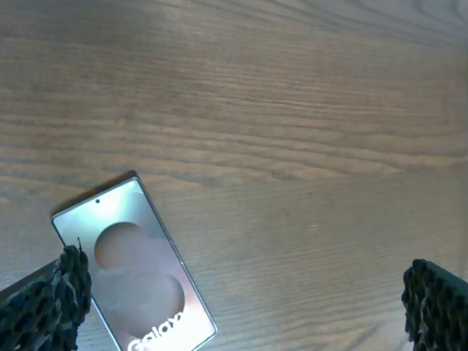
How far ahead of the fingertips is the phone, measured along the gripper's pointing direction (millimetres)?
approximately 149 millimeters
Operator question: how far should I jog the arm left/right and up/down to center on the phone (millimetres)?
92 millimeters to the left / 177 millimeters down
